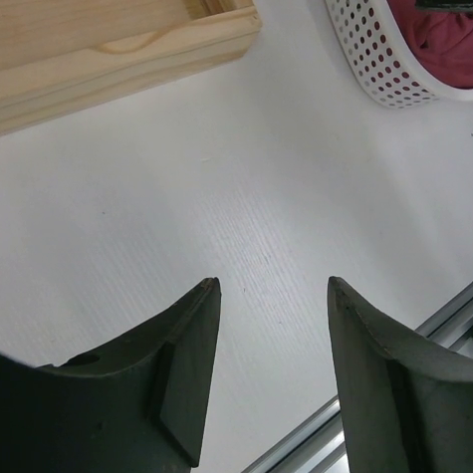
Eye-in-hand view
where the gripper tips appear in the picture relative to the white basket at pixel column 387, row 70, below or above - Below.
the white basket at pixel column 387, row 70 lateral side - Right.
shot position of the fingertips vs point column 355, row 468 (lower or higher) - Higher.
